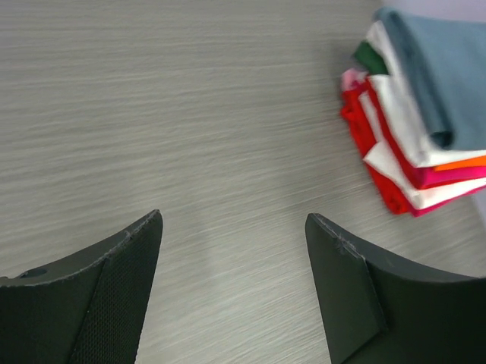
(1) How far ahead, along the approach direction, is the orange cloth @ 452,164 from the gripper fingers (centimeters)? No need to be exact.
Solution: Approx. 18 centimeters.
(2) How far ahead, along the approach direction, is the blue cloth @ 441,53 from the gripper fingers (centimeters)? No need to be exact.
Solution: Approx. 28 centimeters.
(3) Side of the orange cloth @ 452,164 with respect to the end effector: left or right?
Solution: Right.
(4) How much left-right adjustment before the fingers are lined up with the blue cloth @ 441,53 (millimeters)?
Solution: 253 millimeters right.
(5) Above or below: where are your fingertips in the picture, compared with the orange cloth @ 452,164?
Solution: Below.
